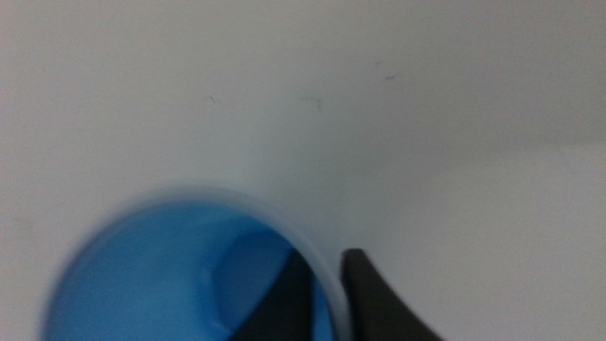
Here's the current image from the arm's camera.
The Euclidean distance from the point at (211, 86) to the cup at (189, 275) measures 7 cm.
The picture puts the point at (495, 25) at a depth of 15 cm.
The direct distance between the point at (94, 209) and the point at (341, 139) works out to 10 cm.
The distance between the camera and the cup at (189, 275) comes out to 16 cm.
The point at (301, 135) lies at roughly 16 cm from the camera.
